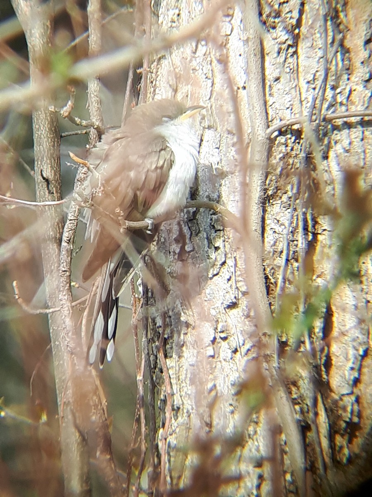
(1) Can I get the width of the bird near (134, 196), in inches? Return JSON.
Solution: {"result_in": 3}
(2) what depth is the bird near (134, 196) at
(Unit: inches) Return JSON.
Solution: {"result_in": 22}
